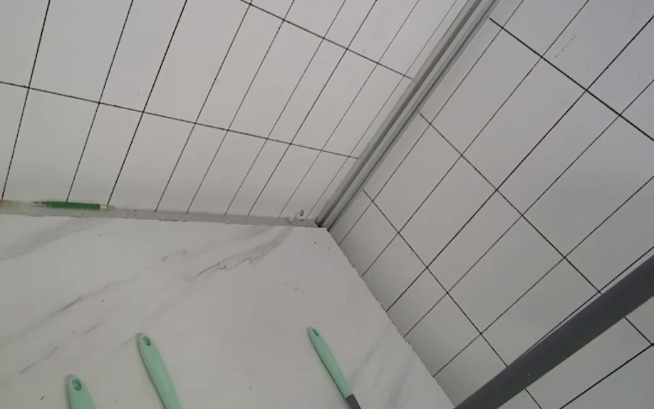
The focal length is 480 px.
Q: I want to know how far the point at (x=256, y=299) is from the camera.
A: 672 mm.
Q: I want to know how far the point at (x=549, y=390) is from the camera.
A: 718 mm.
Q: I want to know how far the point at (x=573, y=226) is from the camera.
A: 729 mm.
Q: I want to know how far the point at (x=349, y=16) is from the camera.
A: 711 mm.
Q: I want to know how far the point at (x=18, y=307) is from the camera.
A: 428 mm.
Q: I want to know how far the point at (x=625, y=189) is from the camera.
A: 695 mm.
